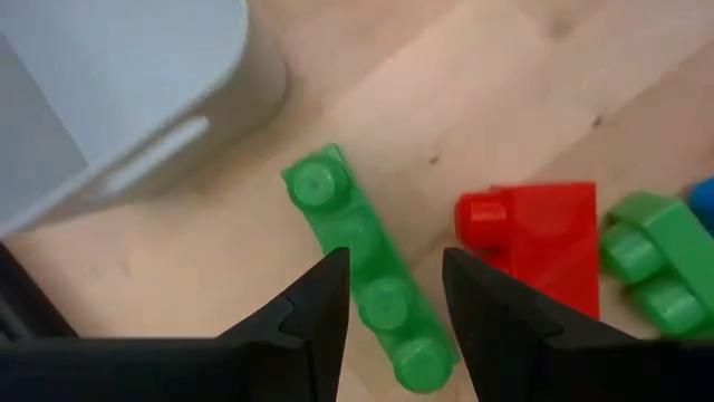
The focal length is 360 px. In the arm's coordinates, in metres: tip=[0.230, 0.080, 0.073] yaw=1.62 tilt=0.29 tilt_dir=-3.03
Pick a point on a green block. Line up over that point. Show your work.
Green block: at (397, 314)
Where the gripper would land: (382, 231)
Error right in the picture ≈ 0.005 m
Error up in the picture ≈ -0.030 m
Picture right, in the arm's axes = (cos(yaw), sin(yaw)) = (cos(1.62), sin(1.62)) = (-0.049, 0.999)
Picture up, in the arm's axes = (-sin(yaw), cos(yaw)) = (-0.999, -0.049)
Move = error right * picture right + error up * picture up = 0.005 * (-0.049, 0.999) + (-0.030) * (-0.999, -0.049) = (0.030, 0.006) m
Goal = tip + move = (0.230, 0.080) + (0.030, 0.006) = (0.260, 0.086) m
Distance to move = sqrt(0.030^2 + 0.006^2) = 0.031 m
Lined up before the move (within 0.02 m)? 0.031 >= 0.02, so no
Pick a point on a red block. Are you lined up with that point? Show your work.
Red block: at (527, 225)
Where the gripper would land: (382, 231)
Error right in the picture ≈ 0.063 m
Error up in the picture ≈ 0.006 m
Picture right, in the arm's axes = (cos(yaw), sin(yaw)) = (cos(1.62), sin(1.62)) = (-0.049, 0.999)
Picture up, in the arm's axes = (-sin(yaw), cos(yaw)) = (-0.999, -0.049)
Move = error right * picture right + error up * picture up = 0.063 * (-0.049, 0.999) + 0.006 * (-0.999, -0.049) = (-0.009, 0.063) m
Goal = tip + move = (0.230, 0.080) + (-0.009, 0.063) = (0.221, 0.143) m
Distance to move = sqrt((-0.009)^2 + 0.063^2) = 0.064 m
Lined up (within 0.02 m)? 0.064 >= 0.02, so no
